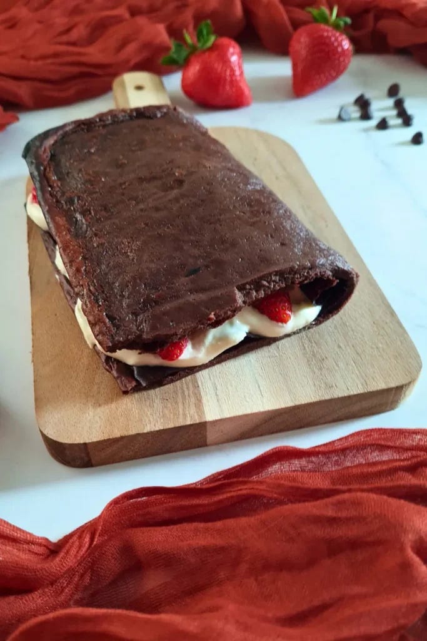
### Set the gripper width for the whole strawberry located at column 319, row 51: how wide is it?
3.8 centimeters

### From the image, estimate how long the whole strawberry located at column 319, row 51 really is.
5.9 centimeters

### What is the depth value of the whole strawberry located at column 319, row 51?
56.1 centimeters

